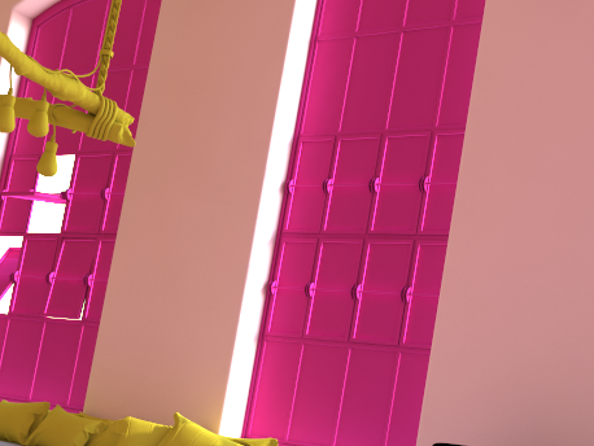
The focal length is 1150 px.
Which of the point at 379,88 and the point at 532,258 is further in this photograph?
the point at 379,88

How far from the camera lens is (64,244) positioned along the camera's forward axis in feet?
25.3

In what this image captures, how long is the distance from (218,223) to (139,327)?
2.61 ft

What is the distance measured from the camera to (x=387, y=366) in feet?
19.6

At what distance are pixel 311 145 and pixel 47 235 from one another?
7.16ft

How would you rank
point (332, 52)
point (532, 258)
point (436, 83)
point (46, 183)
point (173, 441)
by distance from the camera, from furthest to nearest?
point (46, 183), point (332, 52), point (436, 83), point (173, 441), point (532, 258)

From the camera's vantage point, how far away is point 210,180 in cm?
676

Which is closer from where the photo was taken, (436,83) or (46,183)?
(436,83)

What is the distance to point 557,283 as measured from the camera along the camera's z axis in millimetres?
5322

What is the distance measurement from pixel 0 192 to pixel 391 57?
10.5 feet

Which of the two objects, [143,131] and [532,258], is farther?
[143,131]

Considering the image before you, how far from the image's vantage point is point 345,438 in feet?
19.7

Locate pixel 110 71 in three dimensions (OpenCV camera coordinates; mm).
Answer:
(-1264, -1019, 7873)

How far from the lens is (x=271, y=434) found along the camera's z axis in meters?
6.29

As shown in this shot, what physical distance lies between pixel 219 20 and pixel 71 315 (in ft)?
6.89

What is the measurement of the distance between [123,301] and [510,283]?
2.53 meters

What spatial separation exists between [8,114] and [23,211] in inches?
114

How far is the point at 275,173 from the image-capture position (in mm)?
6614

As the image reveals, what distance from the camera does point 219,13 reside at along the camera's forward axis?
7085mm

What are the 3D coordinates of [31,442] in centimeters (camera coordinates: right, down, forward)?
(-150, 124, 637)

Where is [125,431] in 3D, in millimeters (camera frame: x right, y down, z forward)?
(-907, 1097, 5974)

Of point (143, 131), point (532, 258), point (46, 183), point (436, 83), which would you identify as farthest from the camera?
point (46, 183)

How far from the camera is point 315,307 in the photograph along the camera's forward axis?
6.34m
